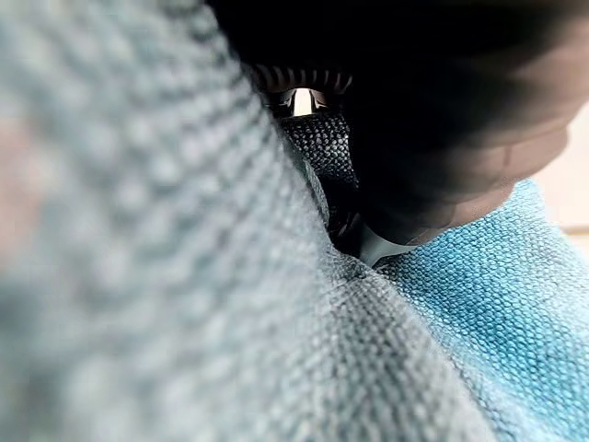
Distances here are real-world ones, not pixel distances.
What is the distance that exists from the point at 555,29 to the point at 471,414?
7.0 cm

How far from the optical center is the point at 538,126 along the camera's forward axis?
5.1 cm

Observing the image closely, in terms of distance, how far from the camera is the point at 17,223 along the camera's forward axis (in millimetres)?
31

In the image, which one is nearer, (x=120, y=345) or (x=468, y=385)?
(x=120, y=345)

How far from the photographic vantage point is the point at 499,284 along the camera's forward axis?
9.0 cm

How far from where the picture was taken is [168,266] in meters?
0.041

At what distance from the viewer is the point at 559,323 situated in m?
0.083

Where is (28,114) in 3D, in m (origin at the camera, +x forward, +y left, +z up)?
(0.031, 0.030, 0.013)

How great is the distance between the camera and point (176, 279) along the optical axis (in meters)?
0.041

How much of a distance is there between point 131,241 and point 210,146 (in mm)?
19

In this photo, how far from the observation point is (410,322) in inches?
2.81

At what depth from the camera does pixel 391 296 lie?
77 mm

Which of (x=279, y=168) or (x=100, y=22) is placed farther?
(x=279, y=168)

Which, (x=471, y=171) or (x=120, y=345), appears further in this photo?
(x=471, y=171)

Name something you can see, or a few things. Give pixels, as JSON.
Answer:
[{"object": "teal weave", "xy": [461, 304]}]

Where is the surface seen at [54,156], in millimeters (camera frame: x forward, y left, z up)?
(32, 28, 9)

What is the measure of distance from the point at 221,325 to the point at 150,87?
3.6 centimetres

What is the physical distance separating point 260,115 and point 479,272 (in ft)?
0.270
